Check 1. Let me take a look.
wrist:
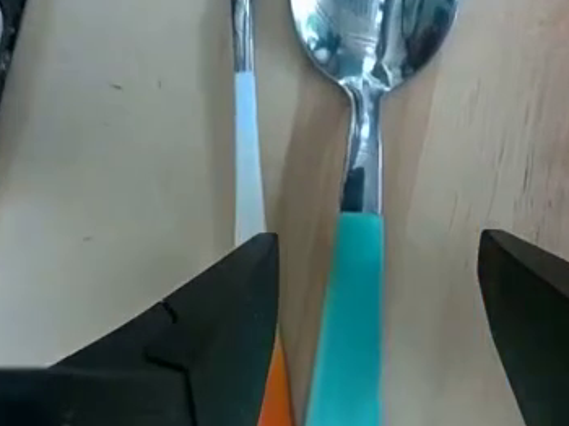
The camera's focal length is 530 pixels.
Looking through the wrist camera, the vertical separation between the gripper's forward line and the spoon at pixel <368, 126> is 2.4 cm up.
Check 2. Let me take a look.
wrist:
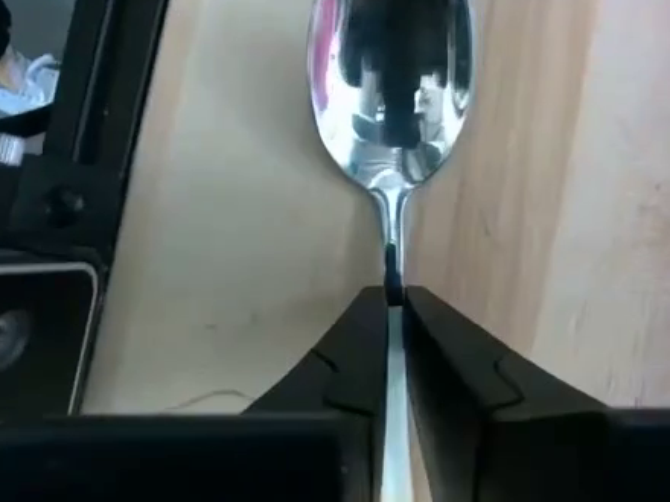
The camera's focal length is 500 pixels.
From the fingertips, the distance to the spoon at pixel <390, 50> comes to 5.5 cm.
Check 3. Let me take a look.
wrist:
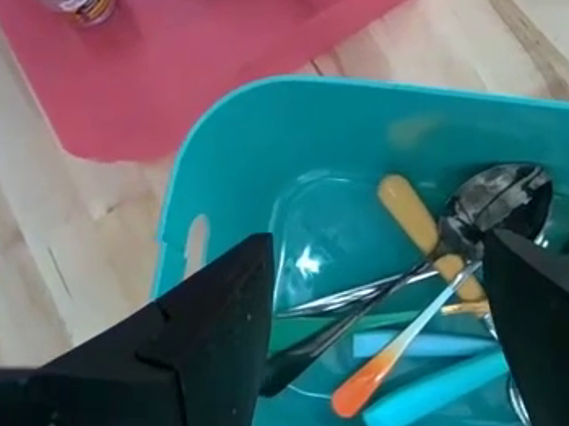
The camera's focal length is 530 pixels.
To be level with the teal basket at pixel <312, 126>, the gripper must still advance 16.1 cm.
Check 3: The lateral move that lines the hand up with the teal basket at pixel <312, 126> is 2.5 cm to the left.
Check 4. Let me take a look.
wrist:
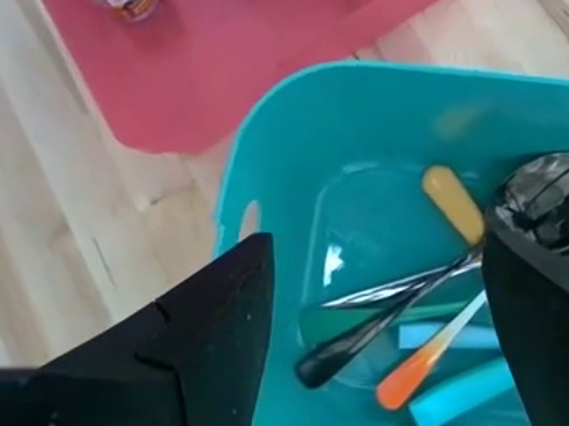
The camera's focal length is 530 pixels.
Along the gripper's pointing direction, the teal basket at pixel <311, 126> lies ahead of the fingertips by 16.1 cm.
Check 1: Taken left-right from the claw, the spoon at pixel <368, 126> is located 0.4 cm to the left.
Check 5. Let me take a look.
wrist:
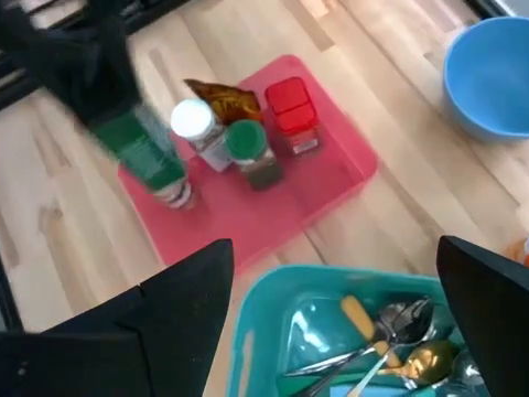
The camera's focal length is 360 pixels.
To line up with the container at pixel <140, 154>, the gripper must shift left.
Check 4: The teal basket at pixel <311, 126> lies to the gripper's left.
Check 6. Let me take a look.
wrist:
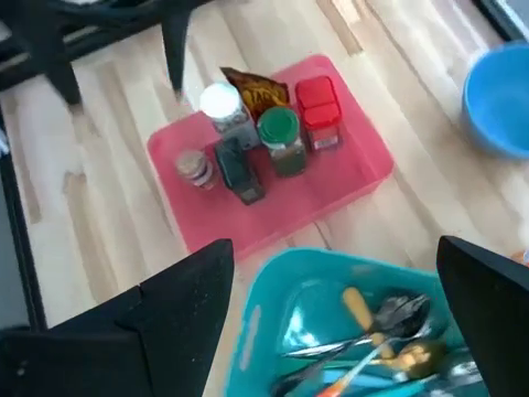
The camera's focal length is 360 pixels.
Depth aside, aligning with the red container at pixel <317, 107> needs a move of 0.2 cm to the left and 0.6 cm up.
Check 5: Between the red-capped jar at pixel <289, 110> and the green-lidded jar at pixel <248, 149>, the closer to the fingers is the green-lidded jar.
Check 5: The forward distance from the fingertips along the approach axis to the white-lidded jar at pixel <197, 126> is 27.7 cm.
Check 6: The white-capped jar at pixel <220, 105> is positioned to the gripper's left.
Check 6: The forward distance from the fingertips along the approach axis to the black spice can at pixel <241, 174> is 29.1 cm.
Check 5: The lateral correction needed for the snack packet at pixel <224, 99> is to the left.
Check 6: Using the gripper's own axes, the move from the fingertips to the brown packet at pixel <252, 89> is 7.5 cm to the left, 2.6 cm up and 32.4 cm forward.
